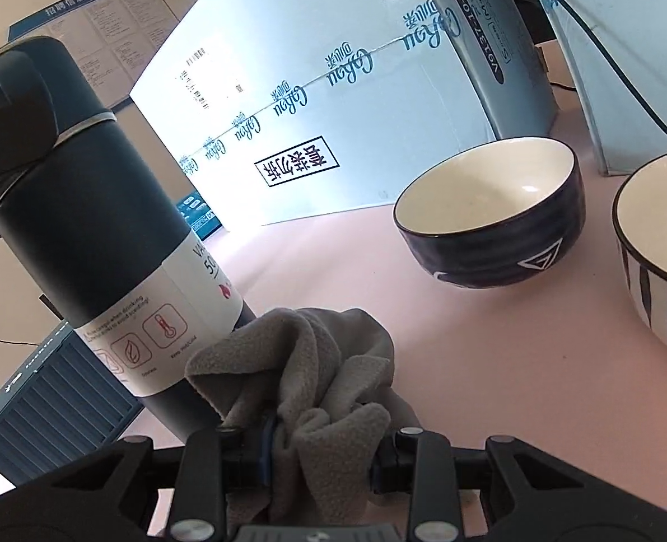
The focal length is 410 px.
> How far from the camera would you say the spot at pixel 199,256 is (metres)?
Estimated at 0.15 metres.
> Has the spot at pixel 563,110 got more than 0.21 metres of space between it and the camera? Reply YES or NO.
YES
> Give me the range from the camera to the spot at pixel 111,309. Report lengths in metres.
0.13 metres from the camera.
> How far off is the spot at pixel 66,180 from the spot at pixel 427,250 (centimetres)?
That's roughly 16 centimetres.
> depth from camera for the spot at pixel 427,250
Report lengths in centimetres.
Estimated at 20 centimetres.
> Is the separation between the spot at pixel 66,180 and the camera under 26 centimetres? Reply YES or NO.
YES
